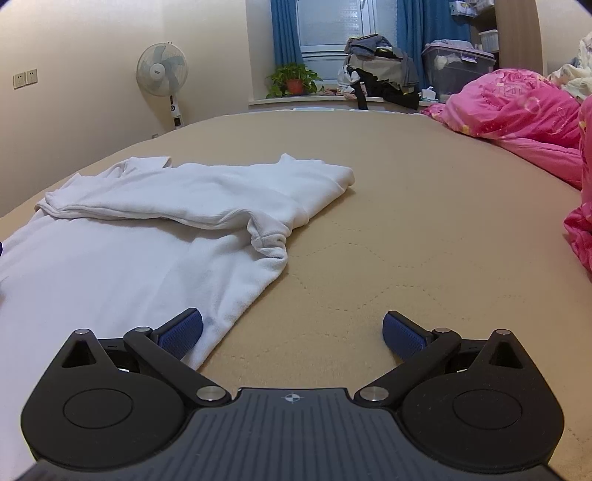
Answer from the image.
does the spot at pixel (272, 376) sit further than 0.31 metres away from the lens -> no
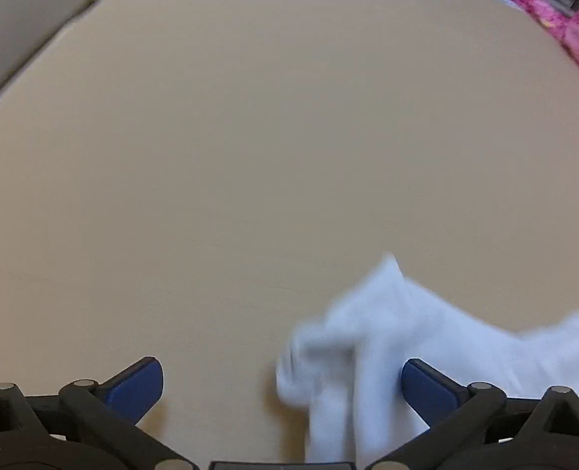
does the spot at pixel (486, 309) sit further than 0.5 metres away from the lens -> no
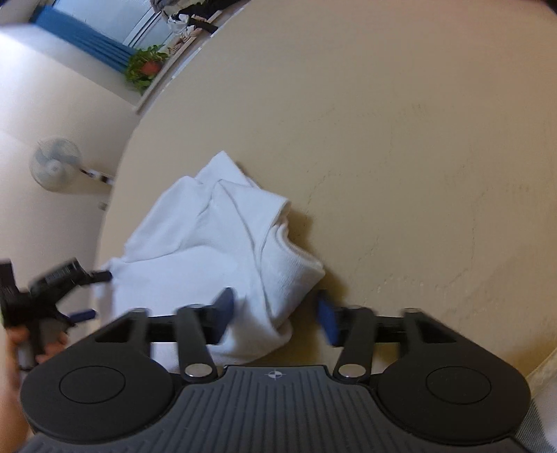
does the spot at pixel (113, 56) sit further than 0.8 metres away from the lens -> yes
